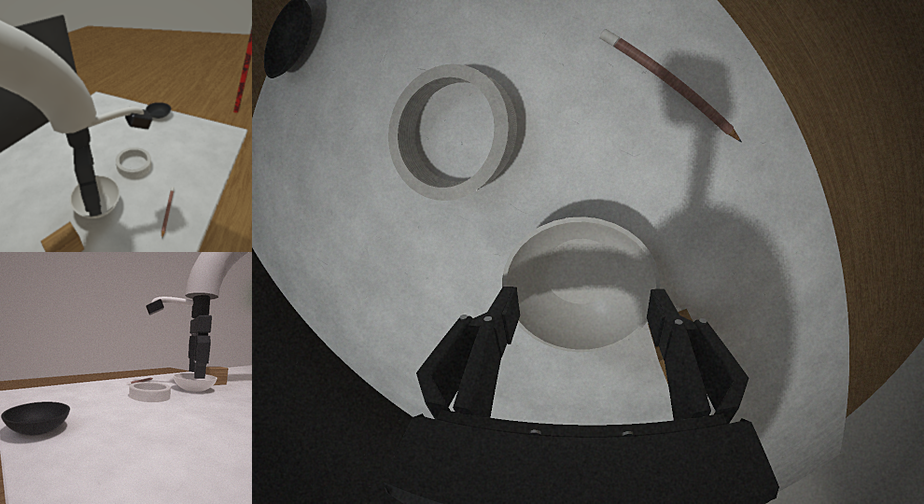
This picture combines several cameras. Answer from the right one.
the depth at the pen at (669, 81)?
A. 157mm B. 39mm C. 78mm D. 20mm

A. 157mm

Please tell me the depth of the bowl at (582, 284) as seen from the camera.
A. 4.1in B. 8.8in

B. 8.8in

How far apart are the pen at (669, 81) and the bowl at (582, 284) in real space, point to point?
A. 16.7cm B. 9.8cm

A. 16.7cm

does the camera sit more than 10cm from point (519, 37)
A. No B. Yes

B. Yes

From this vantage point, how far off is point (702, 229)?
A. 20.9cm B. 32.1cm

A. 20.9cm

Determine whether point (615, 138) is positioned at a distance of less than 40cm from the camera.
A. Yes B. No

A. Yes

